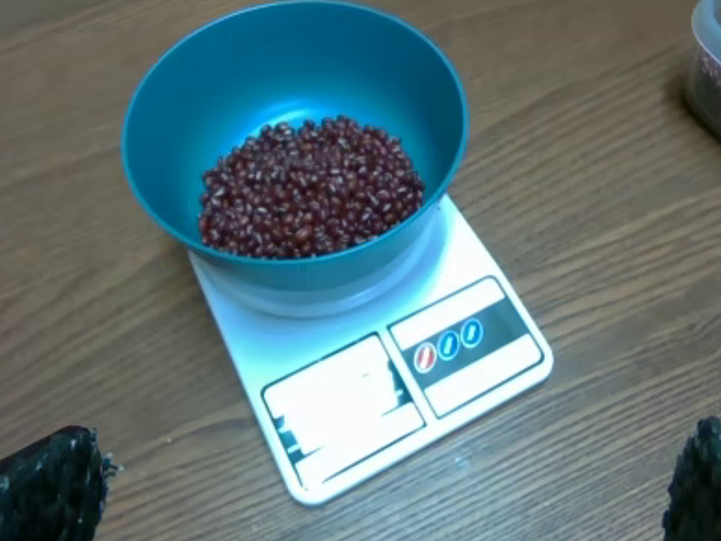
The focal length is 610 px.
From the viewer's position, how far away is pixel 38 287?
0.377 metres

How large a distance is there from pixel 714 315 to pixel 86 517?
1.137 feet

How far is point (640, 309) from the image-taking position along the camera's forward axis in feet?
1.127

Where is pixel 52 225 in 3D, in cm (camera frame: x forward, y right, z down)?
(39.9, -19.7, -2.9)

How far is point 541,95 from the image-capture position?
0.429 metres

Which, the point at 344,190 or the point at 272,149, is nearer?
the point at 344,190

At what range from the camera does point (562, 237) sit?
371mm

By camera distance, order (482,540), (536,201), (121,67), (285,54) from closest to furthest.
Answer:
(482,540)
(285,54)
(536,201)
(121,67)

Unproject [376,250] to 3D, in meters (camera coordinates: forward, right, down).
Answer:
(0.265, 0.007, -0.009)

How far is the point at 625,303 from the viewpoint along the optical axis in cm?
34.6

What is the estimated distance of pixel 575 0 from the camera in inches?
18.86

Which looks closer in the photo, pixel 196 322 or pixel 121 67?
pixel 196 322

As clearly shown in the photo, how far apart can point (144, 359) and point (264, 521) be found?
0.375 ft

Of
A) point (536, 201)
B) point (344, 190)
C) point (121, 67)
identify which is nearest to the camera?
point (344, 190)

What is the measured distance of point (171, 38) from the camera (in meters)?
0.483

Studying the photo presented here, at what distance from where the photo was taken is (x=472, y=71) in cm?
44.6

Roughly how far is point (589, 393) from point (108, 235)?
1.005 feet

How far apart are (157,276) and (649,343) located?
293 millimetres

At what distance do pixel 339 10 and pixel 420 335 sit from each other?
7.27 inches

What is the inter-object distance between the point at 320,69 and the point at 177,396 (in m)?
0.205

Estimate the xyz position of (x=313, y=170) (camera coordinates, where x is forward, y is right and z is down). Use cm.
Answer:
(34.1, -2.6, -5.7)

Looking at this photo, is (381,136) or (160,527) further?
(381,136)

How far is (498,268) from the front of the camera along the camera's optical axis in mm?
338
